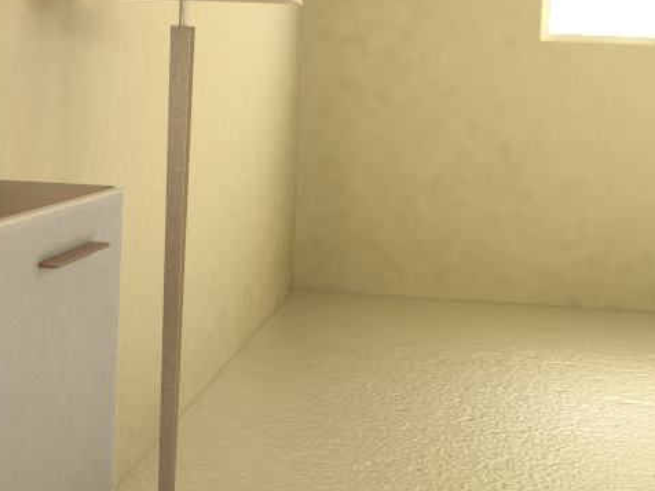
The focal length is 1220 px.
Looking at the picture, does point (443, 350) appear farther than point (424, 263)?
No

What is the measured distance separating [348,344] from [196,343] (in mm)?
1303

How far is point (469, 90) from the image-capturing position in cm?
700

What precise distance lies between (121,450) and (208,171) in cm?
133

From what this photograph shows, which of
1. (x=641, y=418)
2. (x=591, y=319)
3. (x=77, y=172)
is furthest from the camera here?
(x=591, y=319)

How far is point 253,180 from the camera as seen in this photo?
5736mm

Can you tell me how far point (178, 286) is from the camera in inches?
116

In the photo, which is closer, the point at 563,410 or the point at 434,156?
the point at 563,410

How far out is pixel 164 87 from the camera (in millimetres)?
3982

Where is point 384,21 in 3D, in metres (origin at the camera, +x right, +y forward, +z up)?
(0.33, 7.01, 1.30)

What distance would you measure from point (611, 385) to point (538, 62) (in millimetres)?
2359

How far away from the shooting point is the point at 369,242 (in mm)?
7187

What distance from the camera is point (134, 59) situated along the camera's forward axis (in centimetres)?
361

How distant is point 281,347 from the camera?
18.9 feet

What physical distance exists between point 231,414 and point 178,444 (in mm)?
422

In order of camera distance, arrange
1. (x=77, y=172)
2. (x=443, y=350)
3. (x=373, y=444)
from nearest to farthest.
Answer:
(x=77, y=172) → (x=373, y=444) → (x=443, y=350)

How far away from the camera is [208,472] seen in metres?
3.91

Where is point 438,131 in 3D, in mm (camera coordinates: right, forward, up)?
(645, 7057, 664)

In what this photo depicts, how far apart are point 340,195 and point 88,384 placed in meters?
5.12

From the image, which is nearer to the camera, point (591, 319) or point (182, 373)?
point (182, 373)

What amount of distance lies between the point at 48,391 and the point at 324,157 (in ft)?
17.5

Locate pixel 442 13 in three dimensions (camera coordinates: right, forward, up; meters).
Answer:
(0.66, 6.97, 1.34)

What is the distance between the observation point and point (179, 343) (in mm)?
2993
